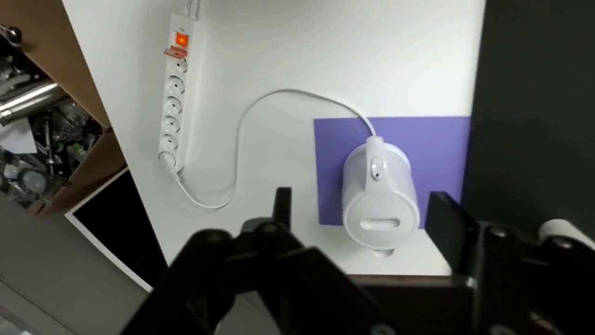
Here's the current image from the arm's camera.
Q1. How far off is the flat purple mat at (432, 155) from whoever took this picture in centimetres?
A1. 66.7 centimetres

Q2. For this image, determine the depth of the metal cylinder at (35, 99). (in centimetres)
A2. 104.3 centimetres

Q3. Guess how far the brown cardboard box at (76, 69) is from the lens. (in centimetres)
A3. 109.0 centimetres

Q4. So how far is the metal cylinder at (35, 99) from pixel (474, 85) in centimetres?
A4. 120.2 centimetres

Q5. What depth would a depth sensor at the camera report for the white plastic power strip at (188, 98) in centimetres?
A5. 68.2 centimetres

